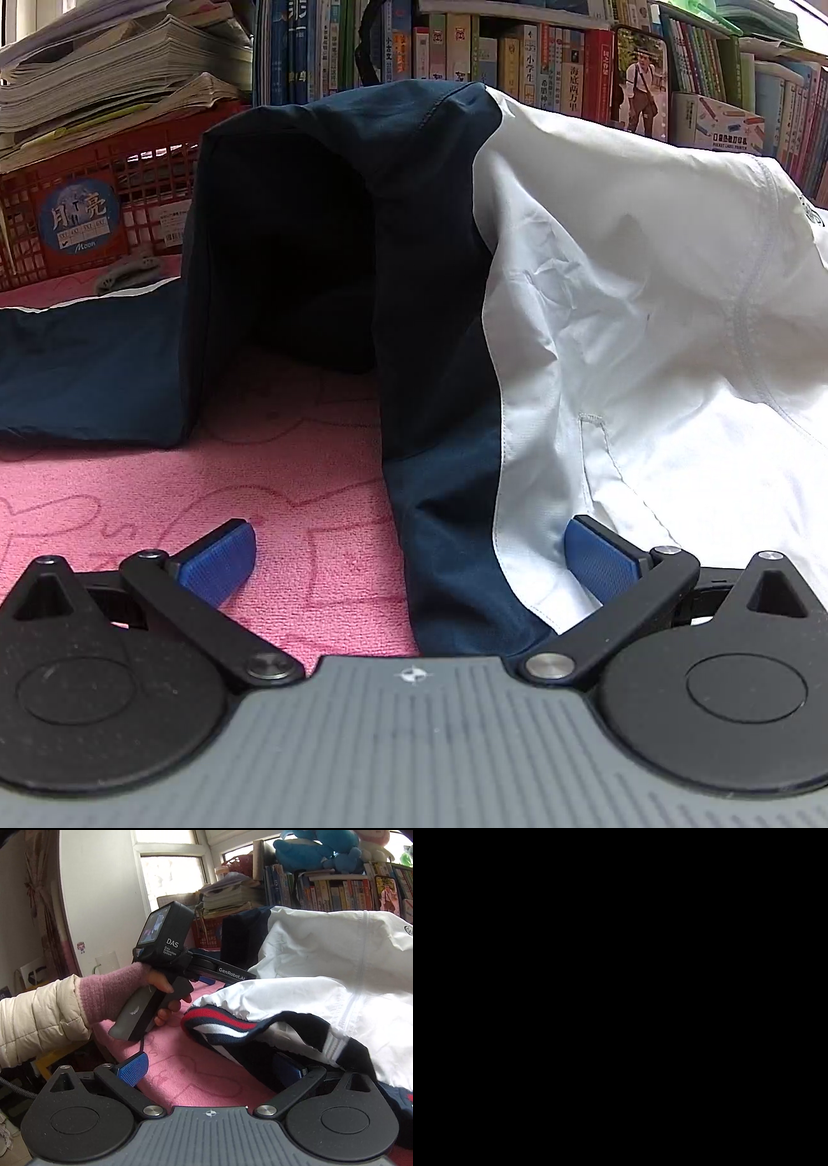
Could you estimate how far the pink cuff seen at (108, 992) is from the camera, in centimeters? Don't use digits.

twenty-two centimetres

Could you estimate how far the point at (114, 862) is from the camera, in centimeters? Don't use digits.

fifty-two centimetres

Could you estimate how far the point at (323, 1101) is from the camera, in centimeters? Don't use digits.

five centimetres

Could you estimate how far the point at (153, 1147) is from the camera, in centimeters? Don't use digits.

four centimetres

Could you estimate how far the point at (334, 968) is from the camera, in centimeters? Don't use digits.

twenty-seven centimetres

Could you estimate how far the point at (194, 959) is from the camera, in centimeters? Don't use digits.

twenty-two centimetres

Is the point at (363, 1009) or the point at (333, 1137) the nearer one?

the point at (333, 1137)

